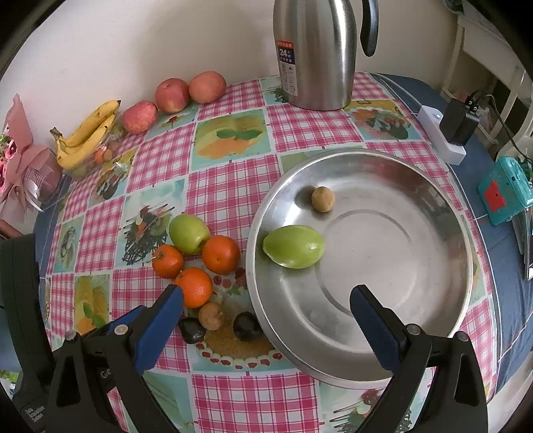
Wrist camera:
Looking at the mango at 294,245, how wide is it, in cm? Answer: 3.8 centimeters
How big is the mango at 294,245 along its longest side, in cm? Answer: 5.4 centimeters
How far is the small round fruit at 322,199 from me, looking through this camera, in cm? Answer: 19.8 centimeters
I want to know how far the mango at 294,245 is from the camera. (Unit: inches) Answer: 6.6 inches
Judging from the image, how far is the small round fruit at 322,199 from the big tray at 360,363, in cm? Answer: 16.3 centimeters
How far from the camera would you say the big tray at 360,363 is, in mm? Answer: 138 millimeters
